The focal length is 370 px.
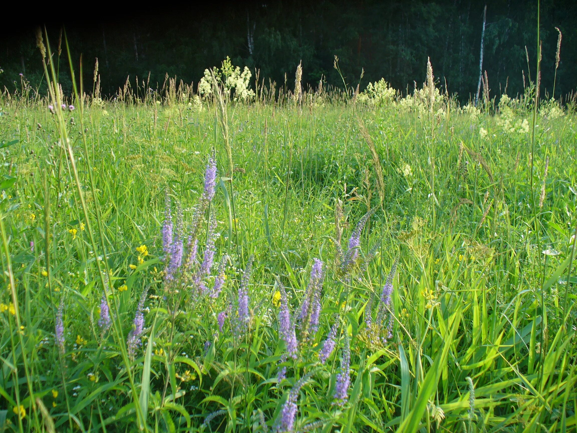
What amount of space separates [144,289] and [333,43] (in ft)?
78.7

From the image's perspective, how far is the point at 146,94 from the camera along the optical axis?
4.91 meters

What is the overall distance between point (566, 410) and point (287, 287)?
3.02ft

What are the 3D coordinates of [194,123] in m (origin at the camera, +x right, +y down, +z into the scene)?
(-1.11, -1.10, 4.33)

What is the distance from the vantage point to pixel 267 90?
4727 millimetres

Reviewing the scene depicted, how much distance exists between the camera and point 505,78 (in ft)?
69.5

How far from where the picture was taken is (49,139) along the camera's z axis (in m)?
2.89

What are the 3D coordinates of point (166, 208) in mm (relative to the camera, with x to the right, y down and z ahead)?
(-385, -25, 1156)

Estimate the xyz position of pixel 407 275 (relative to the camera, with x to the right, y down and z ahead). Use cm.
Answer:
(52, 26, 161)

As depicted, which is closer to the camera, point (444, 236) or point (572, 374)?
point (572, 374)

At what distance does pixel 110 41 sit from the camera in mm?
23469

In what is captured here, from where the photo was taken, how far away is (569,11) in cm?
2217

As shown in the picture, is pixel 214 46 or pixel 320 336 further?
pixel 214 46

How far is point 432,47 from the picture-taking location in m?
23.8

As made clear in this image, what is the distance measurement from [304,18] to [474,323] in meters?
25.7

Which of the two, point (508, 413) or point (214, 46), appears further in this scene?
point (214, 46)

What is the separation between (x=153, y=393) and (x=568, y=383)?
43.0 inches

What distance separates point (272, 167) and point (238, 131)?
0.98 metres

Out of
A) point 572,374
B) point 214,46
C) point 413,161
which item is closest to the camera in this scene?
point 572,374

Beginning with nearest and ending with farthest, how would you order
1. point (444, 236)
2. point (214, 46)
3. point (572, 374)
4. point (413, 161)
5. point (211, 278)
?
point (572, 374)
point (211, 278)
point (444, 236)
point (413, 161)
point (214, 46)

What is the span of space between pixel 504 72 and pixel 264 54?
552 inches

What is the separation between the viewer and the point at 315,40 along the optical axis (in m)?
23.1

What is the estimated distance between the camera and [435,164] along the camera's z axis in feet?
10.6
